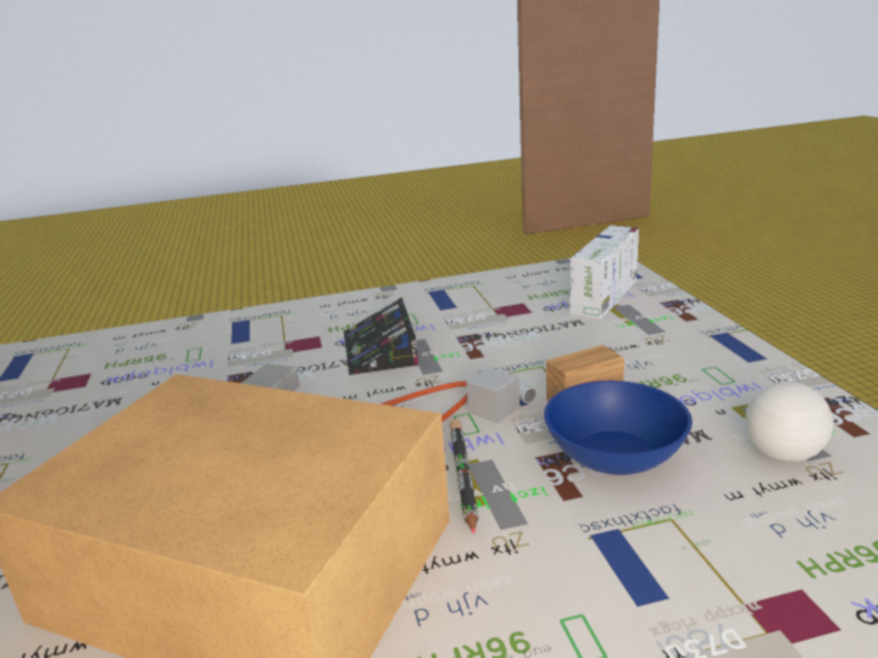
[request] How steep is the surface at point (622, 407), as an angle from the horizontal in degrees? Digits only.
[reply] 55
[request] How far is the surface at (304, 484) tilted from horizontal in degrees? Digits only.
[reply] 0
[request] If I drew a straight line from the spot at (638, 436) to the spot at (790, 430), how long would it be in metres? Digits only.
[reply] 0.109
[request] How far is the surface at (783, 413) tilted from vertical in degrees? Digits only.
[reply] 39
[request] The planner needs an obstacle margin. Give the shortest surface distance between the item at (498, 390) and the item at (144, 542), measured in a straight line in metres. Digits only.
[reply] 0.127
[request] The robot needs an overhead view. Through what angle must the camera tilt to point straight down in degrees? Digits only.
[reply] 66
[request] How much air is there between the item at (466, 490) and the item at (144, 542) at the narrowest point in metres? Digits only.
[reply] 0.009
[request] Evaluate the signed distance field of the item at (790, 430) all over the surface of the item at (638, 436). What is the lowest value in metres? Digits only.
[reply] 0.040
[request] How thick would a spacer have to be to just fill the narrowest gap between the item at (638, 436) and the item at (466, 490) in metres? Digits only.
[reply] 0.064
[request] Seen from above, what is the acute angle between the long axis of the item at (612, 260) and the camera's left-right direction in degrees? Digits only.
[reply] 59
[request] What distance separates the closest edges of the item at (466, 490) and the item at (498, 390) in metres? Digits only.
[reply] 0.023
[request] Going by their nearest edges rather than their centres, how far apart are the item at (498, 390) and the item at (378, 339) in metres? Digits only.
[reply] 0.097
